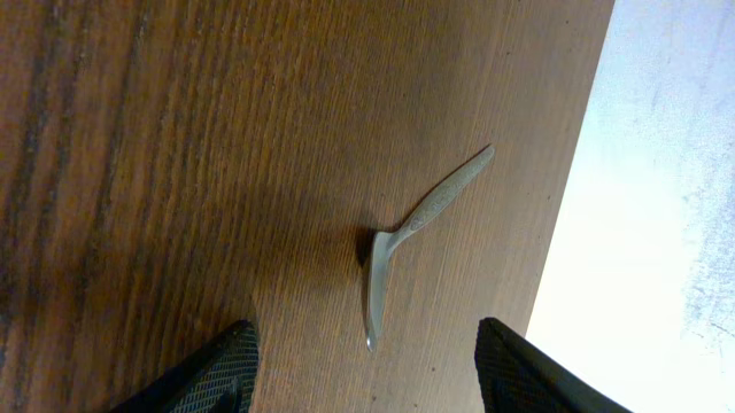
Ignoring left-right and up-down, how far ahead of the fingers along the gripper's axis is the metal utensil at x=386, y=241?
4.6 centimeters along the approach axis.
